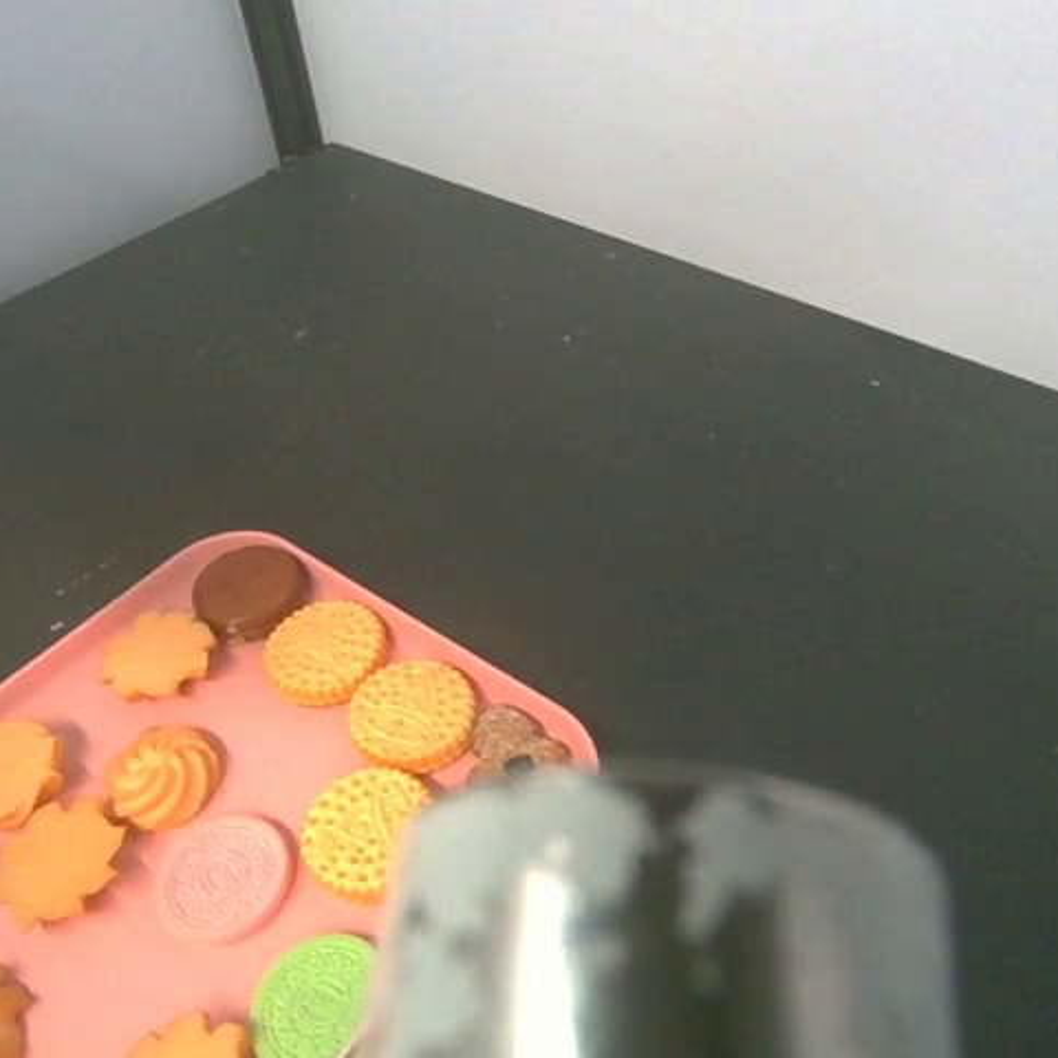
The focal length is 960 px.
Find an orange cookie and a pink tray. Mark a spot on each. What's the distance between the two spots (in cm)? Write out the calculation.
Orange cookie: at (329, 644), depth ≈ 37.6 cm
Pink tray: at (115, 979), depth ≈ 29.9 cm
Gap across the image ≈ 10.9 cm
Depth gap = 37.6 − 29.9 = 7.7 cm
Total distance = √(gap across the image² + depth gap²) = √(10.9² + 7.7²) = 13.3 cm
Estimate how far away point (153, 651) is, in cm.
37.4
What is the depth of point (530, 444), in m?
0.477
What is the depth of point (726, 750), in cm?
34.9
